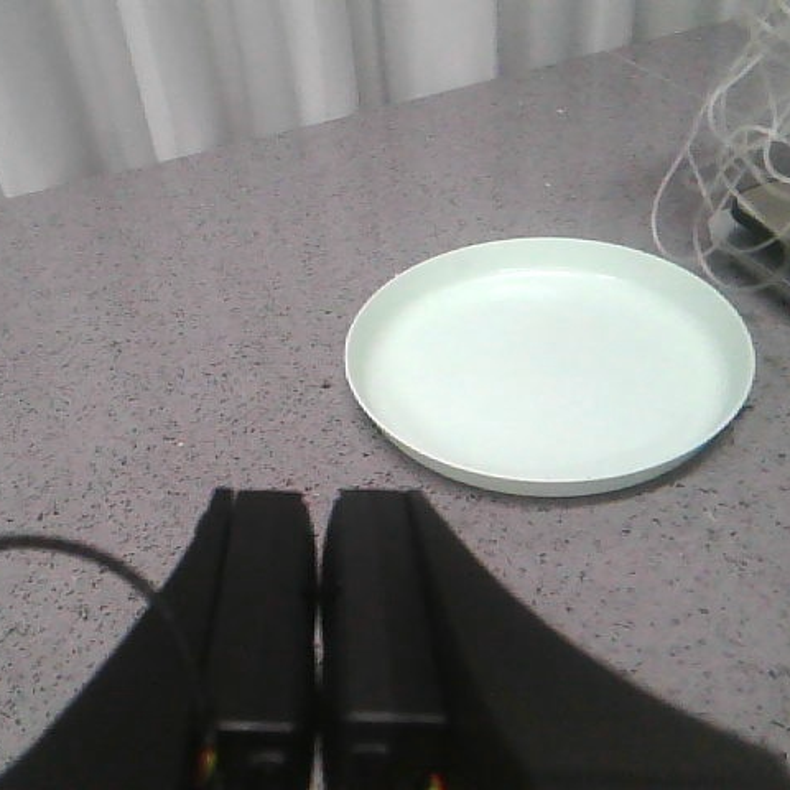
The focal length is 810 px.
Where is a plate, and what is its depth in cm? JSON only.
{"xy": [552, 361], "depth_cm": 40.3}
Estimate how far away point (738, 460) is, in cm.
34.0
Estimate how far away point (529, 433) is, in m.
0.366
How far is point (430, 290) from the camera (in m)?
0.458
